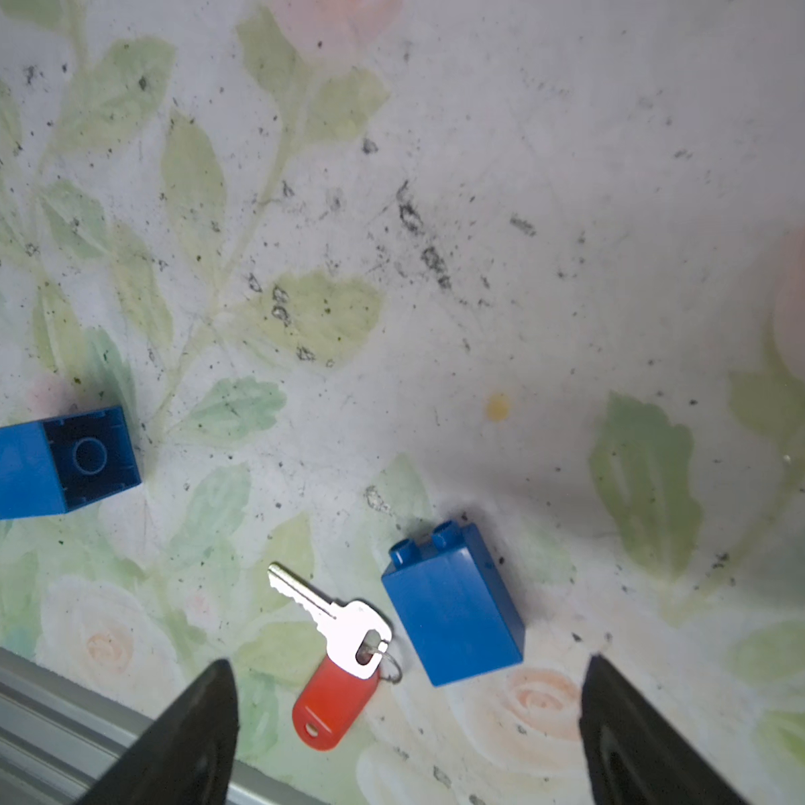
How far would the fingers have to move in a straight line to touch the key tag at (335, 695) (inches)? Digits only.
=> 4
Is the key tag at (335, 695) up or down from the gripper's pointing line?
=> down
